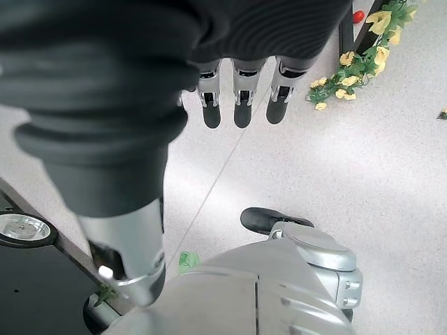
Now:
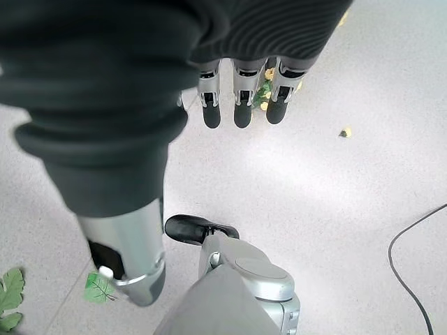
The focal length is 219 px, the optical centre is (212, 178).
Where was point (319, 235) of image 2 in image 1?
[412, 233]
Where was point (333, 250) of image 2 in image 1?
[431, 251]
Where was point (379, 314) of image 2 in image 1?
out of view
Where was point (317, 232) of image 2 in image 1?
[410, 229]
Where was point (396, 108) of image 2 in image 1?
out of view
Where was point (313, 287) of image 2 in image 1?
[404, 290]
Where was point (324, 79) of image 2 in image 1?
[414, 55]
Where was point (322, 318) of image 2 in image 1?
[414, 324]
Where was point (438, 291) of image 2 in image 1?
out of view
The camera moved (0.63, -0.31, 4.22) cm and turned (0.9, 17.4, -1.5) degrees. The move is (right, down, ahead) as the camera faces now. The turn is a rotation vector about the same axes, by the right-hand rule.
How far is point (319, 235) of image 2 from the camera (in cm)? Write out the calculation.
Same point in image 1: (412, 233)
Lens distortion: small
Corrected for the turn = (412, 233) rotated by (-0.9, -17.4, 1.5) degrees = (313, 230)
Parallax in x = 313 - 319 = -6 px, too small to triangulate
Estimated depth ≈ 59.1 cm
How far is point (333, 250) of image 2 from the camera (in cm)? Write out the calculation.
Same point in image 1: (431, 251)
Lens distortion: small
Corrected for the turn = (431, 251) rotated by (-0.9, -17.4, 1.5) degrees = (326, 244)
Parallax in x = 326 - 333 = -7 px, too small to triangulate
Estimated depth ≈ 58.8 cm
